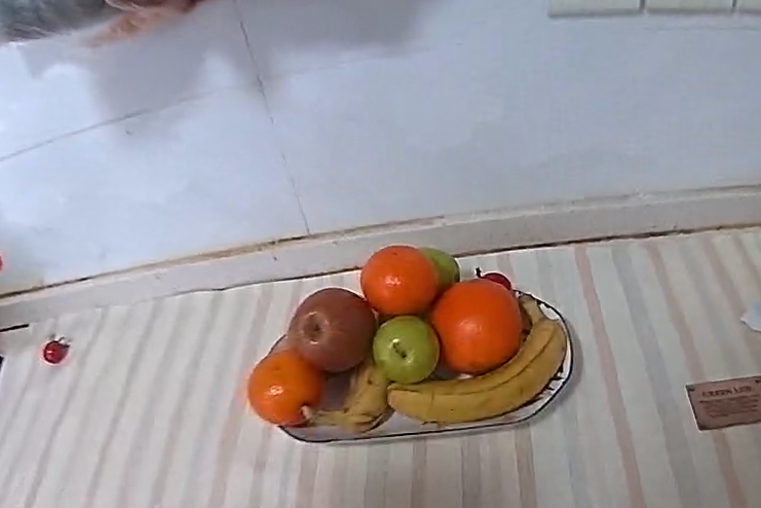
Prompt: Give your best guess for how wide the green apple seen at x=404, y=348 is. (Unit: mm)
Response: 51 mm

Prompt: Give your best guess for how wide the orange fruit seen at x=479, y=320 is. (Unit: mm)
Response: 70 mm

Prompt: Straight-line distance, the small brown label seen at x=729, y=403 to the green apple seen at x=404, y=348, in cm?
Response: 28 cm

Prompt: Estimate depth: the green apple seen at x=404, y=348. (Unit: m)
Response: 0.48 m

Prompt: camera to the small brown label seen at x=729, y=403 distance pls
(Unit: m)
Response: 0.50 m

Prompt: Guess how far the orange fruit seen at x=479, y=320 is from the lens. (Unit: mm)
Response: 505 mm

